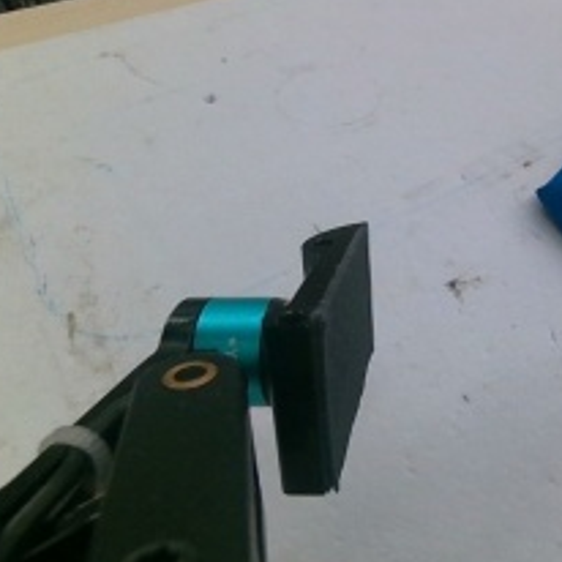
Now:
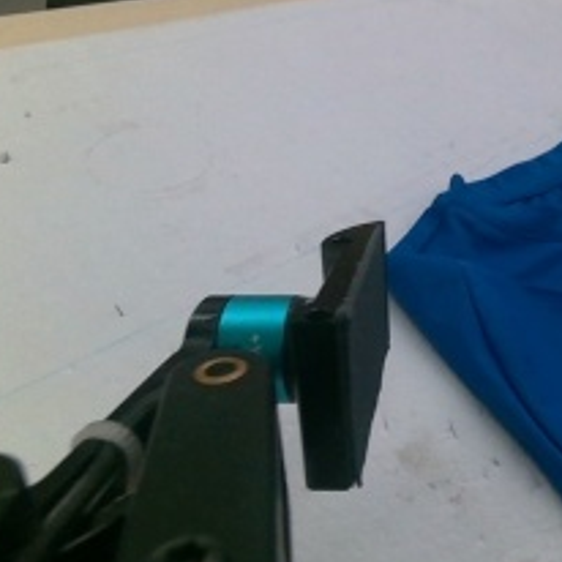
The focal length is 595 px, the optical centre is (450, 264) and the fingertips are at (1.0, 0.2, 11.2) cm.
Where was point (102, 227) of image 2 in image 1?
[295, 158]
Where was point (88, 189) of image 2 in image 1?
[280, 125]
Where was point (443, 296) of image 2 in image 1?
out of view
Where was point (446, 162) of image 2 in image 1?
out of view
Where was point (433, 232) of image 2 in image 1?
out of view
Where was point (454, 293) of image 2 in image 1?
out of view
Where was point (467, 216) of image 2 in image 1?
out of view
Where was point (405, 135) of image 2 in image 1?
[558, 70]
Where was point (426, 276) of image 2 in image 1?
out of view
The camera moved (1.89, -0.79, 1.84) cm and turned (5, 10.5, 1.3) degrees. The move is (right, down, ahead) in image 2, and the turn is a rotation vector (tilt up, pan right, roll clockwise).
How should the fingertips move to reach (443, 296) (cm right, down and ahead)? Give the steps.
Same point in image 1: out of view, so can't triangulate
Estimated depth ≈ 21.1 cm
Right of the camera = (x - centre x) × depth / focal length = (443 - 450) × 21.1 / 595 = -0.2 cm
Down from the camera = (y - centre y) × depth / focal length = (296 - 264) × 21.1 / 595 = 1.1 cm
From the fingertips = (right, down, depth) - fingertips = (-0.2, 1.1, 21.1) - (1.0, 0.2, 11.2) = (-1.2, 0.9, 9.9) cm
Would the fingertips close on that exact spot? no
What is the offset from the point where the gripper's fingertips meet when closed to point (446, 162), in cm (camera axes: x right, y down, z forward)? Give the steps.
Same point in image 1: out of view, so can't triangulate
Estimated depth ≈ 29.4 cm
Right of the camera = (x - centre x) × depth / focal length = (446 - 450) × 29.4 / 595 = -0.2 cm
Down from the camera = (y - centre y) × depth / focal length = (162 - 264) × 29.4 / 595 = -5.0 cm
From the fingertips = (right, down, depth) - fingertips = (-0.2, -5.0, 29.4) - (1.0, 0.2, 11.2) = (-1.2, -5.2, 18.2) cm
Would the fingertips close on that exact spot? no
